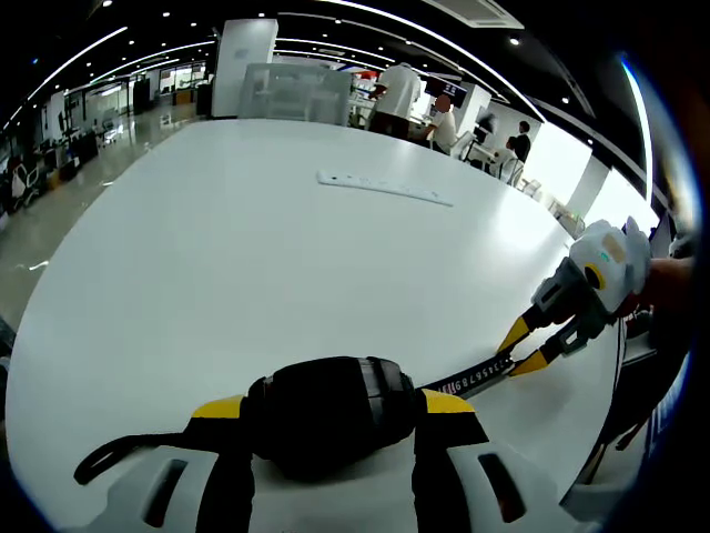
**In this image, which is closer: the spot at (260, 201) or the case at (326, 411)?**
The case at (326, 411).

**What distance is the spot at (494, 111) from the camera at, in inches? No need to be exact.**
135 in.

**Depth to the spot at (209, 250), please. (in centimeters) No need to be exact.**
21 cm.

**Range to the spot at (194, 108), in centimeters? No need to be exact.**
317 cm.

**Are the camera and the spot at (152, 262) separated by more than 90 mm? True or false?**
True.

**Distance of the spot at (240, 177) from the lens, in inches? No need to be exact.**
13 in.

